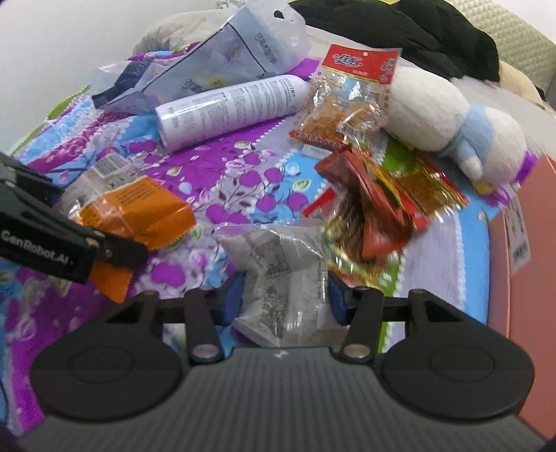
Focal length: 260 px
Q: Which would the camera see as farther away: the pale plastic bag at (215,66) or the dark red packet at (369,205)?
A: pale plastic bag
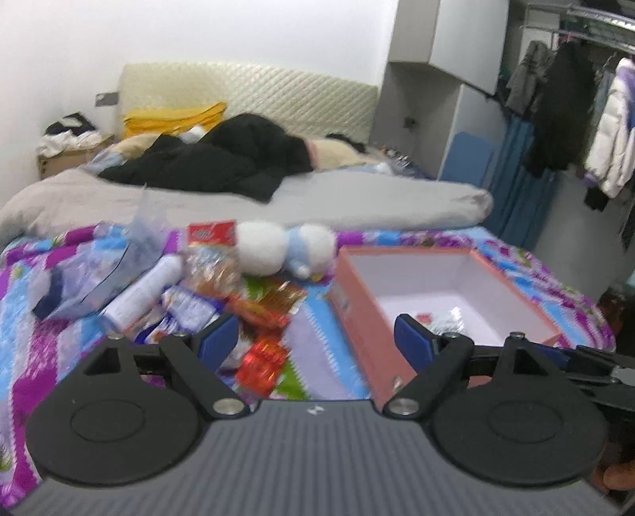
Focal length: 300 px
Q: Which would the camera see as farther away: the pink box at (357,294) or the point at (471,163)?
A: point at (471,163)
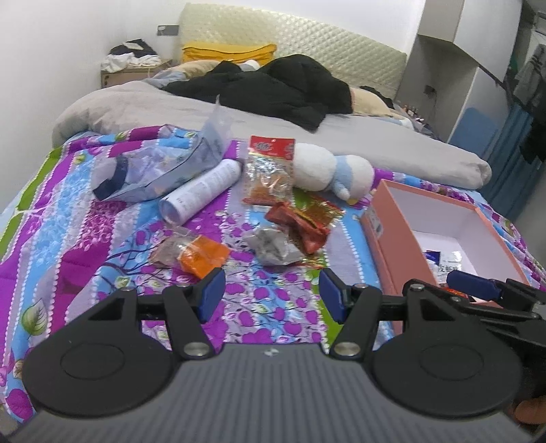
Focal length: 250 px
Q: Which would the camera see as farther away: the orange packet at (201,257) or the red header at (272,148)?
A: red header
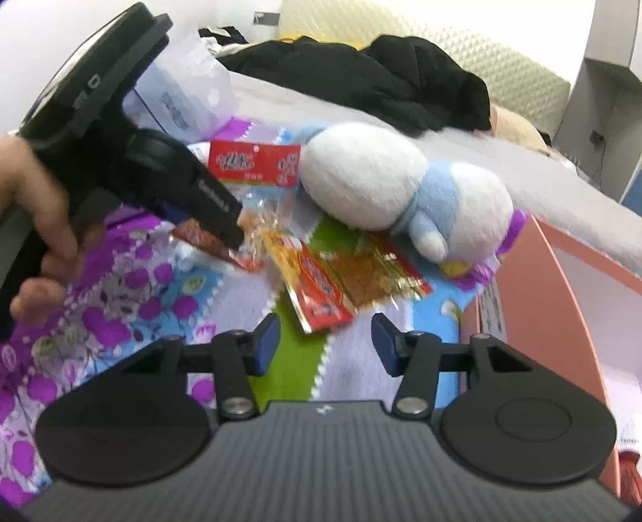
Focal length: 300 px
Q: Which would the camera see as farther away: the smaller packet at (345,285) or the black garment at (361,76)?
A: black garment
